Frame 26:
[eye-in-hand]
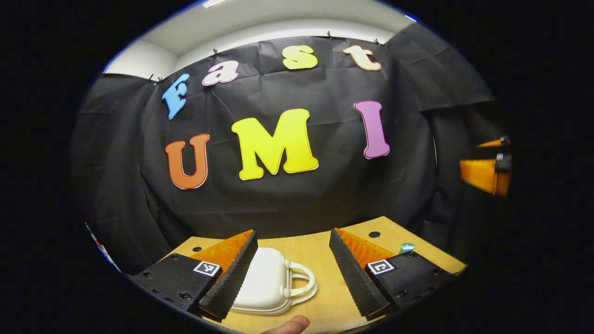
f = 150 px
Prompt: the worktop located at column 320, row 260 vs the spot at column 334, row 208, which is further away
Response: The spot at column 334, row 208

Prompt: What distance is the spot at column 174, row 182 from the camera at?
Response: About 0.590 metres

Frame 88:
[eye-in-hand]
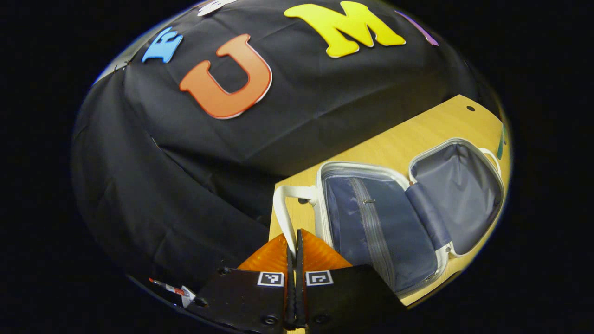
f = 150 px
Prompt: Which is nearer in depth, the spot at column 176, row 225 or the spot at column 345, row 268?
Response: The spot at column 345, row 268

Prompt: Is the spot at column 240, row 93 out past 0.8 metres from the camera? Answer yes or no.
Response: No

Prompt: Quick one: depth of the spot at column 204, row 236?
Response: About 0.469 metres

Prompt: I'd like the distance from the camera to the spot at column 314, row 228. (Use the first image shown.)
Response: About 0.621 metres

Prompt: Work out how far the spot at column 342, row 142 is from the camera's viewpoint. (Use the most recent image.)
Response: About 0.462 metres

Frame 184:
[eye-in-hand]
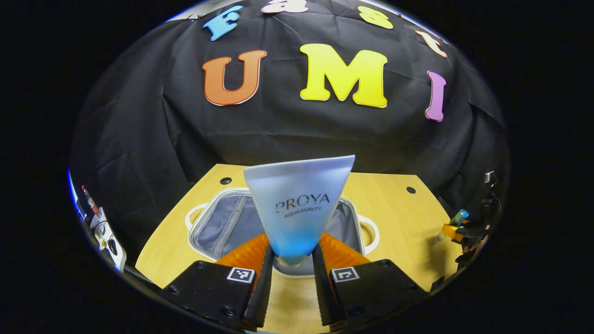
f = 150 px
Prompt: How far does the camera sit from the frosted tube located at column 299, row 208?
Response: About 0.073 metres

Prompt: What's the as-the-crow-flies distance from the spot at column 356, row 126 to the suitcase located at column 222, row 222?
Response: About 0.591 metres

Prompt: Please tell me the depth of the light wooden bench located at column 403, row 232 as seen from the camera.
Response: About 0.329 metres

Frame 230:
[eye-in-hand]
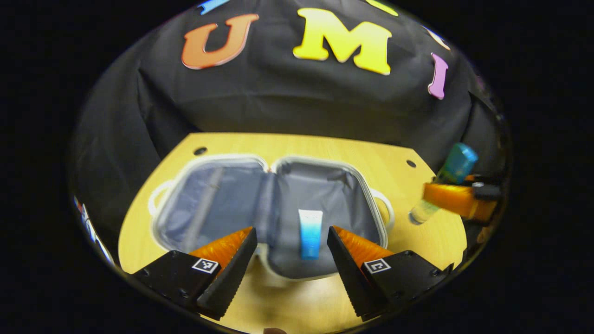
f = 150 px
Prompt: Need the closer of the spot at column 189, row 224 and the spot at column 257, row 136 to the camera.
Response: The spot at column 189, row 224

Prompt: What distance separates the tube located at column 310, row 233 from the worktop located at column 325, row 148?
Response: About 0.347 metres

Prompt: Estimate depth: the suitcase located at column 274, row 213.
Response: About 0.250 metres

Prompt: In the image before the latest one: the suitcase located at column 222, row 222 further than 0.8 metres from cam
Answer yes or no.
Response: No

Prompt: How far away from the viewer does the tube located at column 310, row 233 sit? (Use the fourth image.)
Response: About 0.237 metres

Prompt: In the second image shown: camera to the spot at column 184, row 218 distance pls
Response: About 0.435 metres

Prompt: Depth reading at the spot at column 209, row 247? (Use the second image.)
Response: About 0.462 metres

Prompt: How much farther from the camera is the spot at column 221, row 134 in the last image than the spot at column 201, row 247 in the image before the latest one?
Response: 0.280 metres

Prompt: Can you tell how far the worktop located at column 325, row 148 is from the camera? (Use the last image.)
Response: About 0.503 metres

